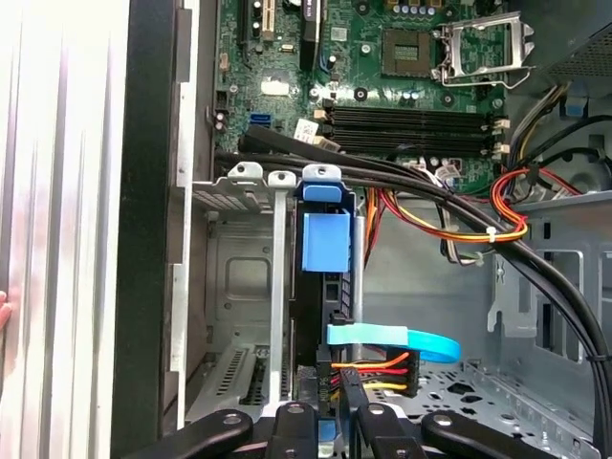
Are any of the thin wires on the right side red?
Yes, some are red.

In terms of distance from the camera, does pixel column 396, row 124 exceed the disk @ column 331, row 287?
Yep

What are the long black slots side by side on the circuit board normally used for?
Holding memory modules (RAM)

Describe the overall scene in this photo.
The photo looks into an opened desktop computer case, with a green circuit board at the top and bundles of black and coloured cables crossing the metal interior. A black gripper reaches in from the bottom, near a part with a blue latch and a bright blue strap. A pale ribbed surface runs down the left side, with a bit of a person's hand at the edge.

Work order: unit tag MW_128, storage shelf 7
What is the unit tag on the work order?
MW_128

